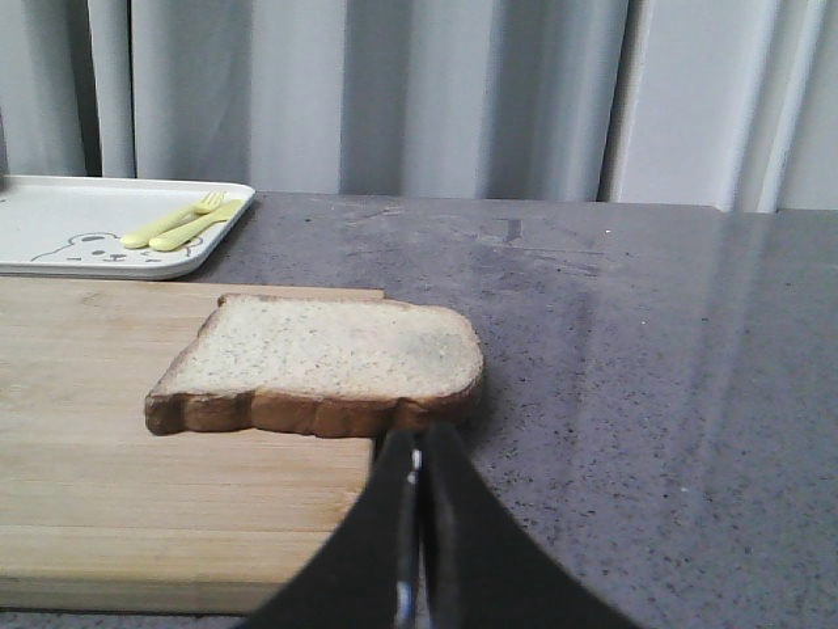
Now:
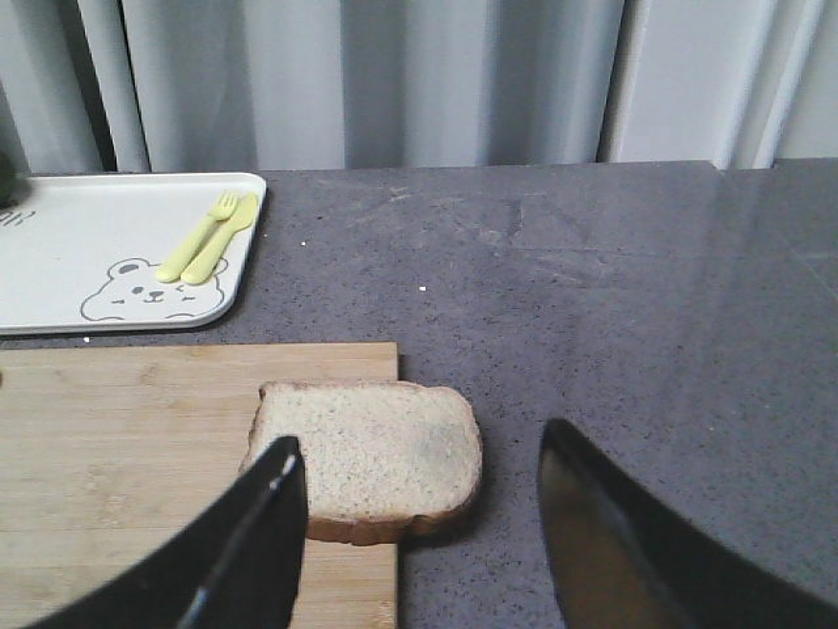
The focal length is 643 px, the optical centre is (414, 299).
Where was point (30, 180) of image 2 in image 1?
[6, 177]
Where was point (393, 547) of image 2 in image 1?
[368, 441]
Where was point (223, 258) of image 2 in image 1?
[198, 237]
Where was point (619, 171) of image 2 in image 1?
[621, 207]
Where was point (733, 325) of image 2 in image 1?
[762, 307]
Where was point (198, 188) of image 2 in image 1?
[183, 194]
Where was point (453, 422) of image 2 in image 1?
[448, 333]
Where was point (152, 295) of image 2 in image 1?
[113, 256]
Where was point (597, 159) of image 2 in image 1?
[598, 199]
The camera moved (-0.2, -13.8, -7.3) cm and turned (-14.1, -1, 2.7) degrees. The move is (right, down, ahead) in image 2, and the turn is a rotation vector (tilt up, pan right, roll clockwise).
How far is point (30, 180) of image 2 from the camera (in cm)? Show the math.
Match in image 1: (6, 177)
Lens distortion: small
With the camera's turn undone = (6, 177) rotated by (14.1, 1, -2.7) degrees = (-19, 25)
Shift in y = 25 - 180 = -155 px
Pixels from centre = 25 - 299 = -274 px
Depth = (focal length * move down - pixels from centre * move ahead) / shift = (643 * (-13.8) - (-274) * (-7.3)) / (-155) = (-8873.4 - 2000.2) / (-155) = -10873.6 / (-155) = 70.2 cm
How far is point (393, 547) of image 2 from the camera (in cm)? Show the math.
Match in image 1: (368, 441)
Lens distortion: small
With the camera's turn undone = (368, 441) rotated by (14.1, 1, -2.7) degrees = (383, 282)
Shift in y = 282 - 547 = -265 px
Pixels from centre = 282 - 299 = -17 px
Depth = (focal length * move down - pixels from centre * move ahead) / shift = (643 * (-13.8) - (-17) * (-7.3)) / (-265) = (-8873.4 - 124.1) / (-265) = -8997.5 / (-265) = 34.0 cm
